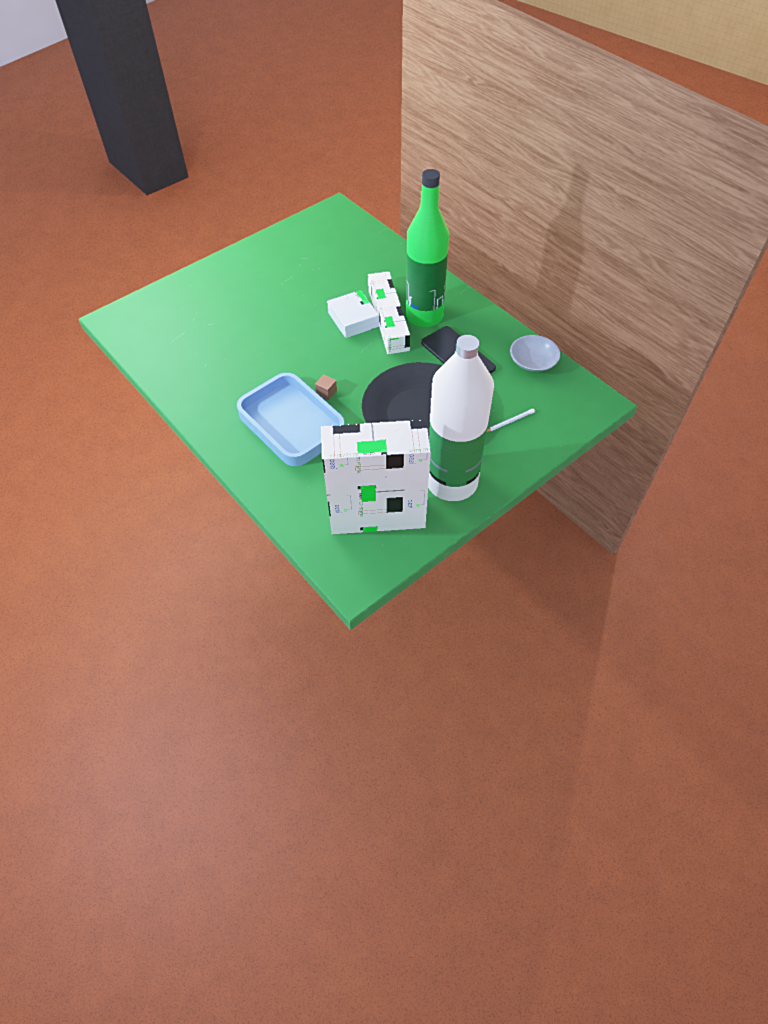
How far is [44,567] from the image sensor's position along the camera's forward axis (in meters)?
2.010

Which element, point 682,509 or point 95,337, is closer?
point 95,337

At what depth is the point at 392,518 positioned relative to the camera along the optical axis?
1.166m

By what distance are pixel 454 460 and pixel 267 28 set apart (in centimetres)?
367.5

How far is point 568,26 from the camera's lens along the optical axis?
3.790m

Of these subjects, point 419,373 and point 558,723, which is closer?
point 419,373

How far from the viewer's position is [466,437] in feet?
3.580

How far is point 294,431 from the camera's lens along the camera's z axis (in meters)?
1.311

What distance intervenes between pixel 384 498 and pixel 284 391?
0.369 meters

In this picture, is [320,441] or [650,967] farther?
[650,967]

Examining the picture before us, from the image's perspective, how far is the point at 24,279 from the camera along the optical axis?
2.695 meters

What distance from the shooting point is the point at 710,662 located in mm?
1840

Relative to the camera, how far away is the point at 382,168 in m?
3.078

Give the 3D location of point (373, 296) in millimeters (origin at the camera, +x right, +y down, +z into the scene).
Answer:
(-21, -433, 1477)

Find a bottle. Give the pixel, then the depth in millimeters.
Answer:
(459,422), 1063 millimeters

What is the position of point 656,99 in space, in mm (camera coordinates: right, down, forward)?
(448, -678, 1208)

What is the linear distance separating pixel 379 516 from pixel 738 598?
1.243 m

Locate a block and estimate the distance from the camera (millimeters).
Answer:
[326,387], 1336 millimeters

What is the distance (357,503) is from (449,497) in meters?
0.177
